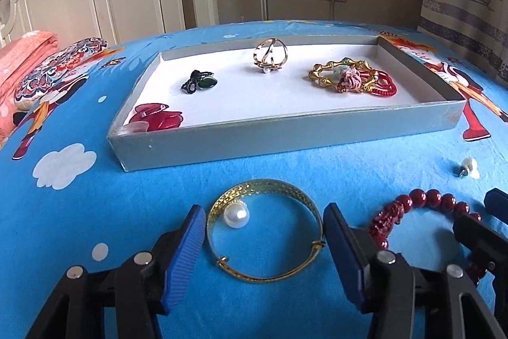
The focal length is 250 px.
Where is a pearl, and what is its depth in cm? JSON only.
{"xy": [235, 215], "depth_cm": 12.7}
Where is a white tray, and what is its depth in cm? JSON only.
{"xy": [226, 111], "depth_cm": 21.4}
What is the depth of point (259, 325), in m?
0.091
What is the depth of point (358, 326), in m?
0.086
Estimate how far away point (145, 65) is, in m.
0.332
